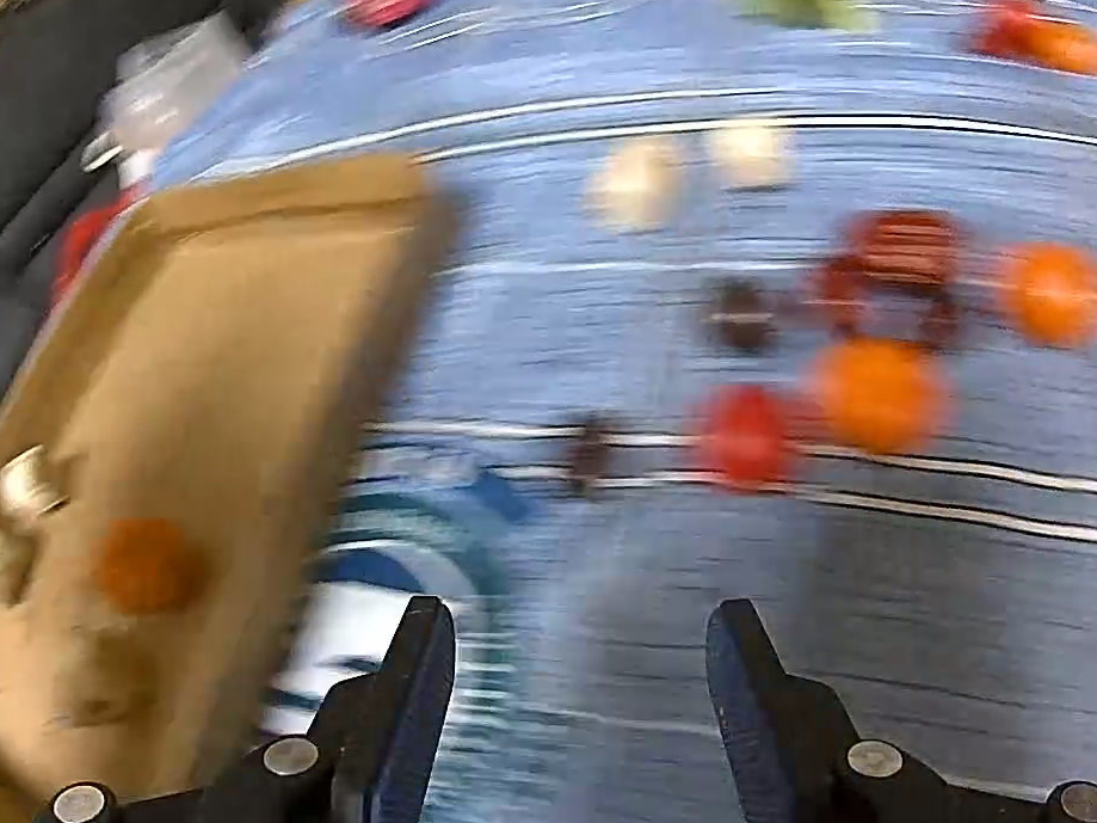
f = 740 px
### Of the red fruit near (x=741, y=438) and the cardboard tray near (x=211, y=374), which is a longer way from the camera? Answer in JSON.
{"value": "cardboard tray"}

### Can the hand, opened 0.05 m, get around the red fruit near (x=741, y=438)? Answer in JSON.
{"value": true}

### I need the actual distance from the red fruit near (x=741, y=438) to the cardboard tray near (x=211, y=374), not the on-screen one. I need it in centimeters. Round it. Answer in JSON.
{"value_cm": 23}

